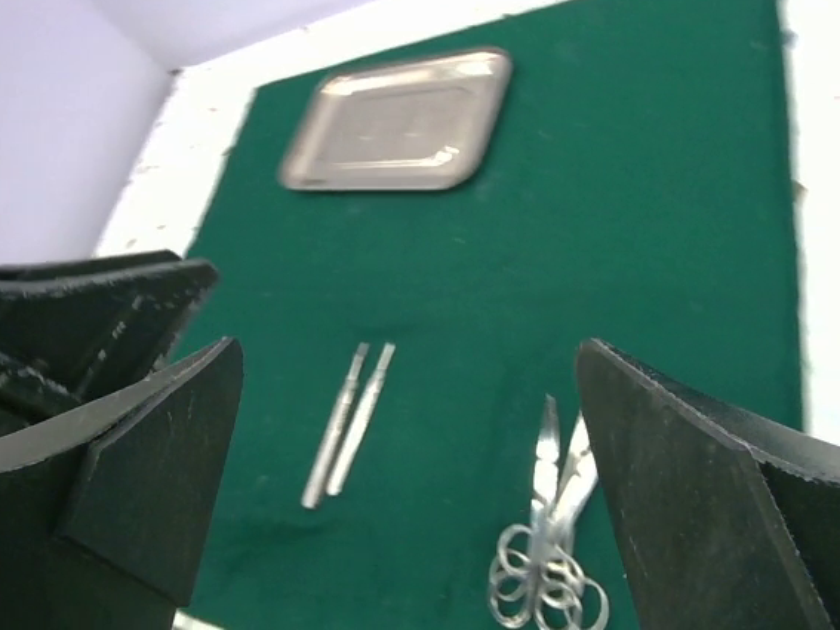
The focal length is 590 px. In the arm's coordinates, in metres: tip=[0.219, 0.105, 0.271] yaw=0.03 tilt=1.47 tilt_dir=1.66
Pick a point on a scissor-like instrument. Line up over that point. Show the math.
Scissor-like instrument: pixel (538, 584)
Going straight down, the gripper lands at: (634, 523)
Gap right in the image ≈ -0.061 m
Gap up in the image ≈ -0.029 m
Image right, in the arm's axes = (cos(yaw), sin(yaw)) = (cos(0.03), sin(0.03)) = (1.000, 0.030)
Image up, in the arm's axes = (-sin(yaw), cos(yaw)) = (-0.030, 1.000)
Move = gap right * image right + gap up * image up = -0.061 * (1.000, 0.030) + (-0.029) * (-0.030, 1.000) = (-0.060, -0.031) m
Goal = tip + move = (0.219, 0.105) + (-0.060, -0.031) = (0.159, 0.074) m
Distance to move = sqrt((-0.060)^2 + (-0.031)^2) = 0.068 m
Already lined up (within 0.02 m)? 0.068 >= 0.02, so no
